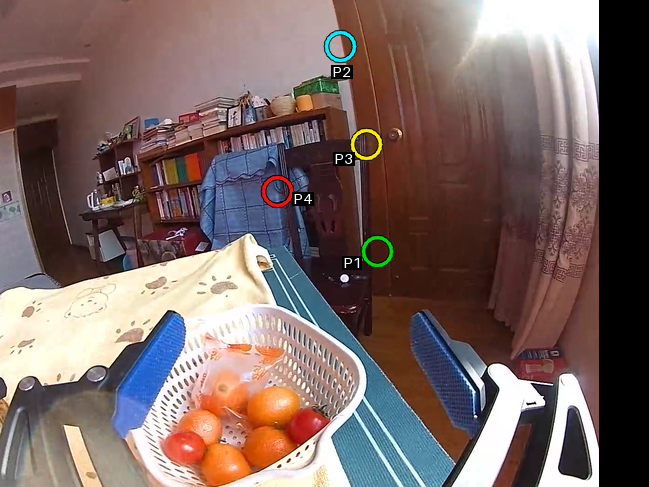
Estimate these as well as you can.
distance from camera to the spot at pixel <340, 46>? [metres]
It's roughly 1.28 m from the lens.
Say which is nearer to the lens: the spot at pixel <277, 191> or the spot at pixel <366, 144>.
The spot at pixel <366, 144>, it seems.
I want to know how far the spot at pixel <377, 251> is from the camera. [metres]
It's 1.60 m away.
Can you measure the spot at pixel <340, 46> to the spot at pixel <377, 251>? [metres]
Approximately 1.18 m.
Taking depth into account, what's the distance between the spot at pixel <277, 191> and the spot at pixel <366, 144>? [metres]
I'd say 0.47 m.
